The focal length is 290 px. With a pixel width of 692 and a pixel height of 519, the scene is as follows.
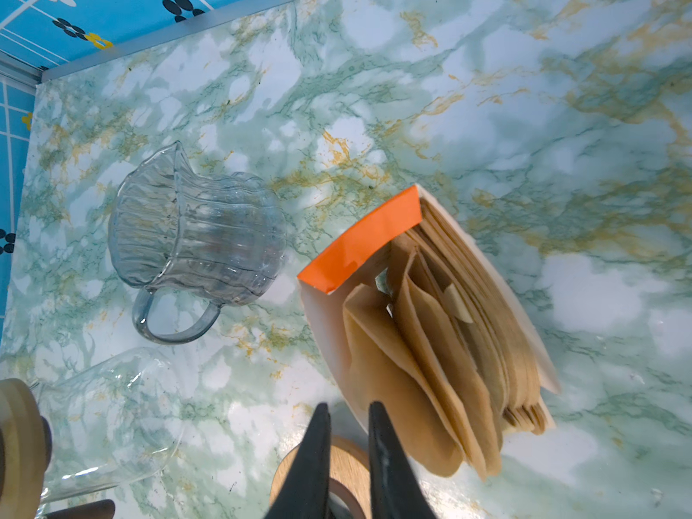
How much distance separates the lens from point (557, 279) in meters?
0.169

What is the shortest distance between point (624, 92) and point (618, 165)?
0.128ft

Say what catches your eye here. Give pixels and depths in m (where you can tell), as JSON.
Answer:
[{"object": "coffee filters", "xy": [426, 342], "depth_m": 0.108}, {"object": "glass jug", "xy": [192, 242]}, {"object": "orange box", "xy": [359, 238], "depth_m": 0.103}]

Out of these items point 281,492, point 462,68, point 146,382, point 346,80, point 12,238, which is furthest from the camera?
point 12,238

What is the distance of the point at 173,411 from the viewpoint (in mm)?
305

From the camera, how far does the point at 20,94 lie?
0.550m

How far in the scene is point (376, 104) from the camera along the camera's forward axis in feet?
0.733

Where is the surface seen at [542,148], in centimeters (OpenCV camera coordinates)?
(12.0, -6.4, 17.4)

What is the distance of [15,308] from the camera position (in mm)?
488

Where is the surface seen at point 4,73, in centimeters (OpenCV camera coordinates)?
(-61.6, -31.3, 52.1)

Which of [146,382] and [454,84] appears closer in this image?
[454,84]

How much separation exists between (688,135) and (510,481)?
20.4 centimetres

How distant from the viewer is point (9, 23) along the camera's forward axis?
16.98 inches

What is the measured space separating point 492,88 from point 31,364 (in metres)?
0.686

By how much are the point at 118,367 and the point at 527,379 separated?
1.405 ft

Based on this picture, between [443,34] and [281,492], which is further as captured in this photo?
[443,34]

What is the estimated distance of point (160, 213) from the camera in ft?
0.724

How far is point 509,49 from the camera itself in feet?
0.606
